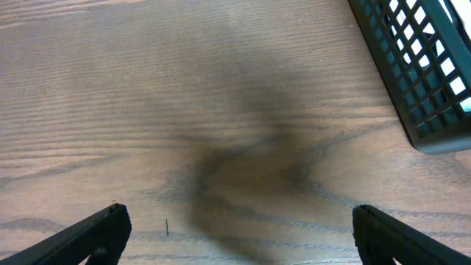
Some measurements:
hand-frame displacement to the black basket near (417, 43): 124 millimeters to the right, 56 millimeters up and 102 millimeters forward
